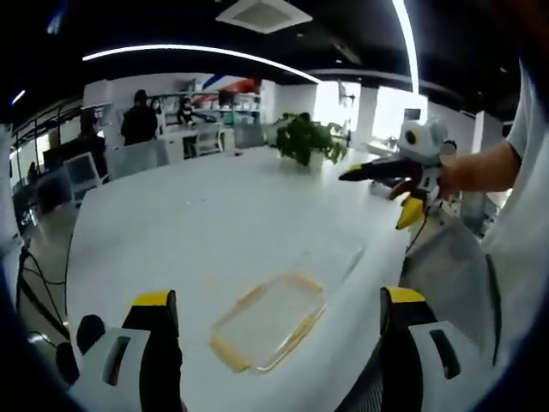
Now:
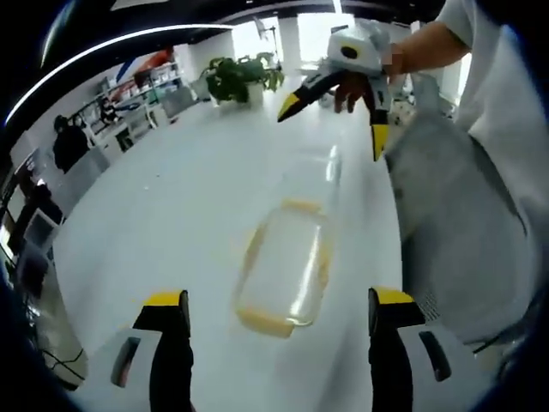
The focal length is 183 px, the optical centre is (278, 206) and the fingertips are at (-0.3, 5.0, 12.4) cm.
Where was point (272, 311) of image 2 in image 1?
[239, 350]
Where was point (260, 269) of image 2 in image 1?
[243, 318]
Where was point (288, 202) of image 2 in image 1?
[296, 276]
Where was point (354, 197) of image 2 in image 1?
[359, 293]
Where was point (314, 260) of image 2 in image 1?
[294, 330]
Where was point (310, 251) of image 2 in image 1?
[295, 322]
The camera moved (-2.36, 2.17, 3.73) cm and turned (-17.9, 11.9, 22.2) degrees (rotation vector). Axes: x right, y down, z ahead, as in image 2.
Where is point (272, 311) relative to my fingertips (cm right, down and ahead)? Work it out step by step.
In image 1: (239, 350)
Lens distortion: too large to triangulate
Estimated depth: about 19.4 cm
Right of the camera: about -0.8 cm
Down from the camera: about 12.5 cm
From the fingertips = (right, down, depth) - fingertips = (-0.8, 12.5, 19.4) - (-0.3, 5.0, 12.4) = (-0.5, 7.5, 7.0) cm
Between the fingers? no
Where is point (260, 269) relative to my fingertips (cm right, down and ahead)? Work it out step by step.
In image 1: (243, 318)
Lens distortion: too large to triangulate
Estimated depth: about 23.4 cm
Right of the camera: about -2.5 cm
Down from the camera: about 8.5 cm
From the fingertips = (right, down, depth) - fingertips = (-2.5, 8.5, 23.4) - (-0.3, 5.0, 12.4) = (-2.2, 3.5, 11.0) cm
Between the fingers? no
